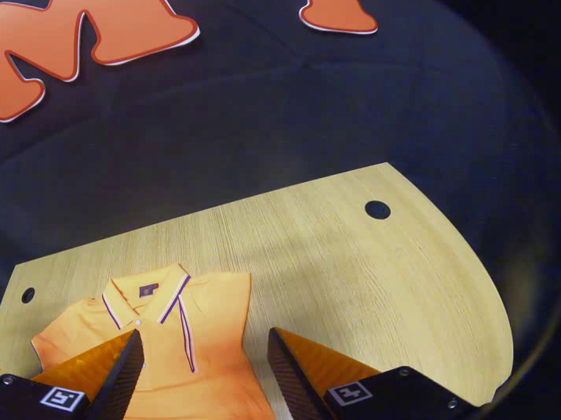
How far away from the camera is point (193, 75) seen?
0.986ft

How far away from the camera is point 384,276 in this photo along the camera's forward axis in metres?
0.383

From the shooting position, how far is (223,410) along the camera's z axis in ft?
0.717

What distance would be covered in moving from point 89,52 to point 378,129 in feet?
1.797

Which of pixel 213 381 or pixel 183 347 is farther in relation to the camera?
pixel 183 347

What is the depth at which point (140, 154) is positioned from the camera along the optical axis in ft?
1.216

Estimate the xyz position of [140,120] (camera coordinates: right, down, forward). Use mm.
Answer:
(-201, -165, 322)

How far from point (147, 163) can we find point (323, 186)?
0.375 meters

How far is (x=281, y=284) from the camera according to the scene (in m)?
0.386

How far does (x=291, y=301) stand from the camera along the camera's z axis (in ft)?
1.181

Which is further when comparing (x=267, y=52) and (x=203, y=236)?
(x=203, y=236)

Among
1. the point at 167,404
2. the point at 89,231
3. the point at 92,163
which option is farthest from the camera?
the point at 89,231

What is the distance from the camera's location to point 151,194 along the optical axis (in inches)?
17.72

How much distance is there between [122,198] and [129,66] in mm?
299

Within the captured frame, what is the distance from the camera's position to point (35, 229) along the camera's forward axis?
376 mm

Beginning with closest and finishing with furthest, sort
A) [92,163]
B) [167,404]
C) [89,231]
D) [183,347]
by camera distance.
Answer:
[167,404] < [183,347] < [92,163] < [89,231]

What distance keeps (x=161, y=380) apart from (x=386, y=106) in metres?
0.676

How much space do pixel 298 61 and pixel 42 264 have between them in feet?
2.566

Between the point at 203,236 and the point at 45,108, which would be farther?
the point at 203,236

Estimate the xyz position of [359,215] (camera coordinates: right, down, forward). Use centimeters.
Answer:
(16.3, 0.9, 49.6)

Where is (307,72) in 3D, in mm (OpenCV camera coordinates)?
(64, -251, 357)

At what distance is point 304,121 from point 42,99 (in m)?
0.438

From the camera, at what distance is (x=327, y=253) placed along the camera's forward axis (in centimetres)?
42.9
